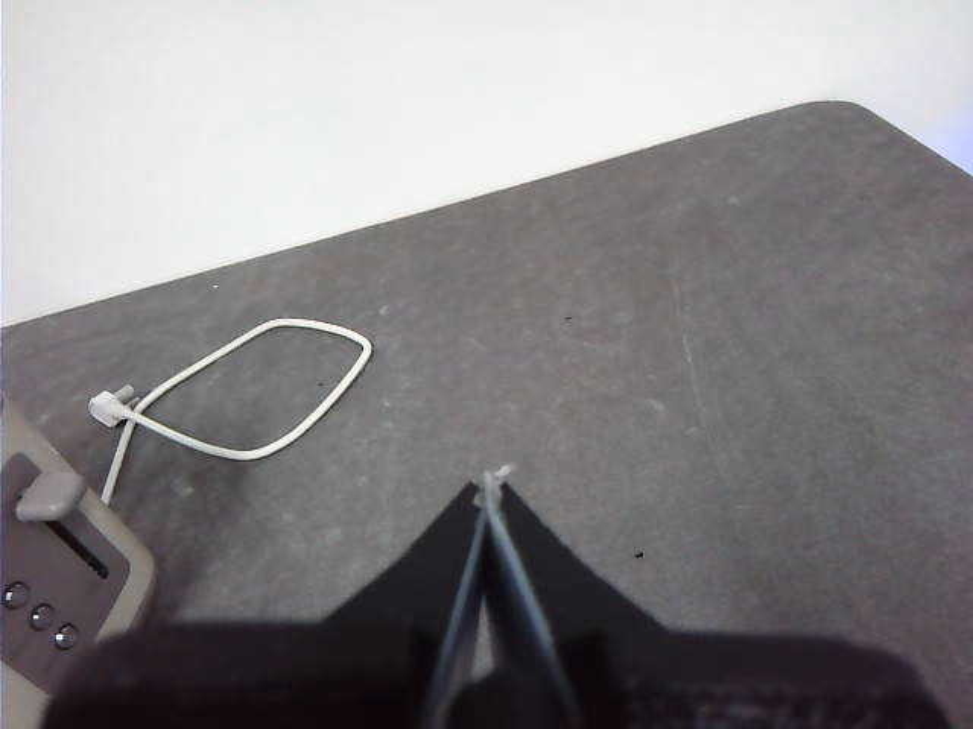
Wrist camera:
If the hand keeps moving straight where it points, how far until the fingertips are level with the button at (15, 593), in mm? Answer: around 167 mm
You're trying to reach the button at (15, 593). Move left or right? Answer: left
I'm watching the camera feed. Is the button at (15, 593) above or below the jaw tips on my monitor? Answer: below
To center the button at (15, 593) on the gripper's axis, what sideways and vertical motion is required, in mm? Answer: left by 245 mm and down by 163 mm
